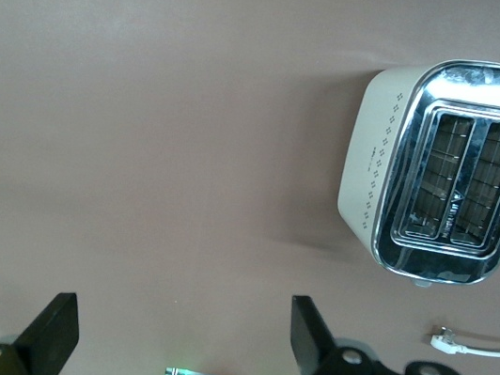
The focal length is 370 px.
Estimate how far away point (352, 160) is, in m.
0.536
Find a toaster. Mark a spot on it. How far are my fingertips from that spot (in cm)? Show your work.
Where the fingertips would meet: at (188, 303), depth ≈ 16.4 cm
Toaster: at (423, 199), depth ≈ 43.0 cm
Ahead = object depth - fingertip depth = 43.0 - 16.4 = 26.6 cm
Right of the fingertips ≈ 26.3 cm
Down from the fingertips ≈ -2.5 cm
Distance = √(ahead² + right² + down²) = √(26.6² + 26.3² + (-2.5)²) = 37.5 cm
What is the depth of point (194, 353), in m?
0.675
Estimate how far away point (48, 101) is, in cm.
59.1
